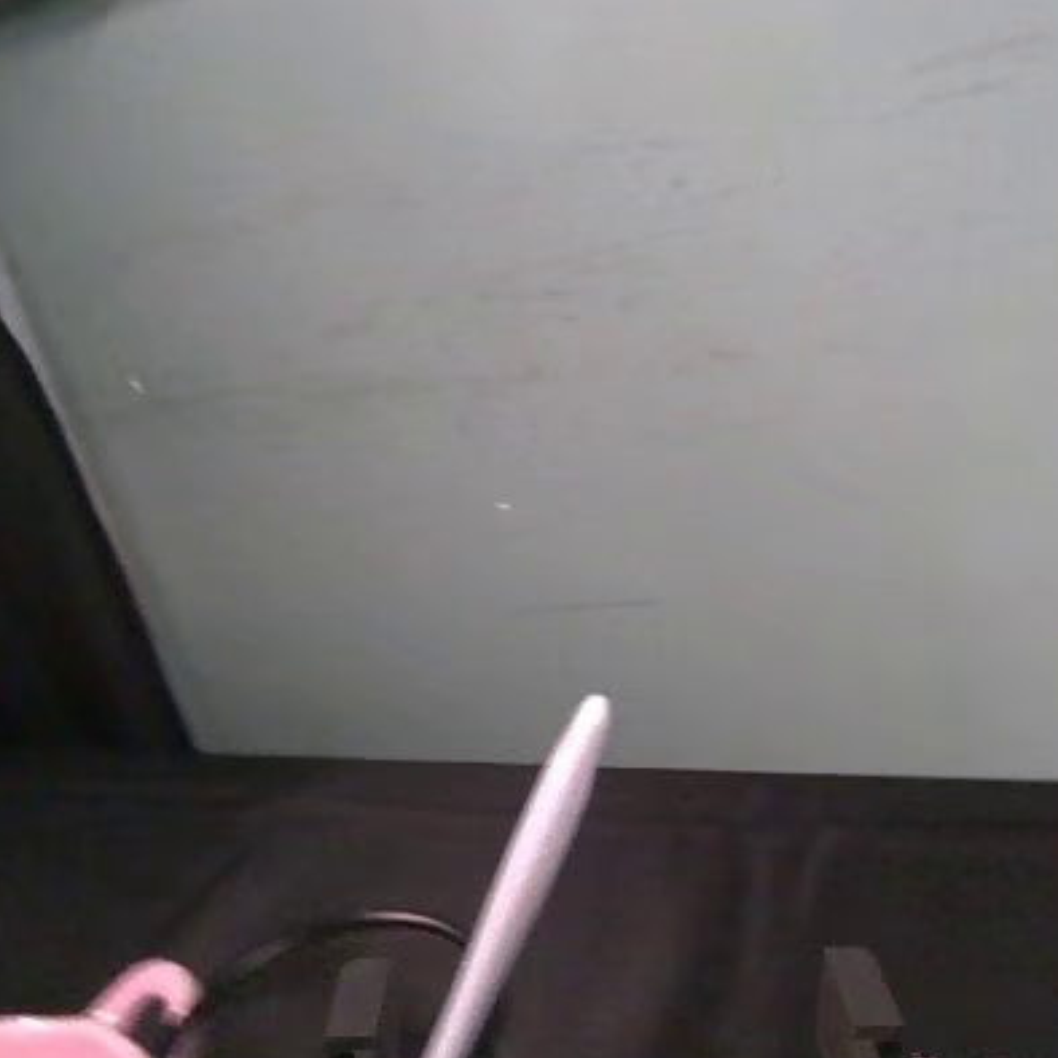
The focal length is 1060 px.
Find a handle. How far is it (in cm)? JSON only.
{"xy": [157, 978], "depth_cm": 33.5}
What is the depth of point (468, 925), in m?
0.450
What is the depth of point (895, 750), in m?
0.818
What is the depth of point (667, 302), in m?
0.730
